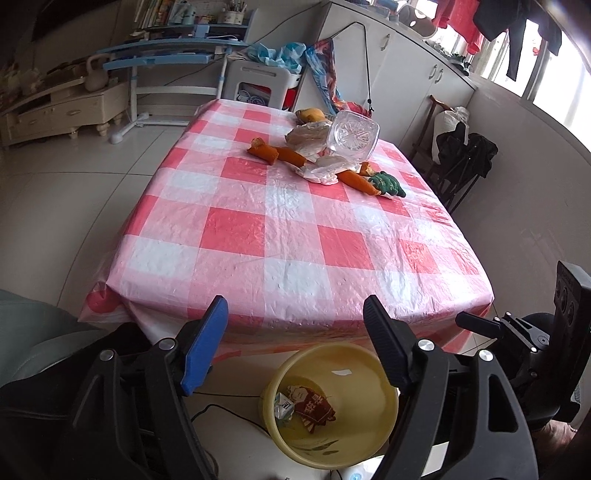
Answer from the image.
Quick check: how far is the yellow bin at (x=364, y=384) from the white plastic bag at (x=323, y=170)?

About 37.9 centimeters

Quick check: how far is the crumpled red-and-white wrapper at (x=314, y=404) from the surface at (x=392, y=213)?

About 44.5 centimeters

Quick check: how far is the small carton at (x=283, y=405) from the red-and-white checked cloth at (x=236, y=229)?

About 34.4 centimeters

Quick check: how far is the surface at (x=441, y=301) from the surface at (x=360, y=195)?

About 18.2 centimeters

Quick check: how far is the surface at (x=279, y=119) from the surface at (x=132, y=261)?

About 40.3 centimeters

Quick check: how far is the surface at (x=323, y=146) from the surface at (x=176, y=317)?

About 29.4 centimeters

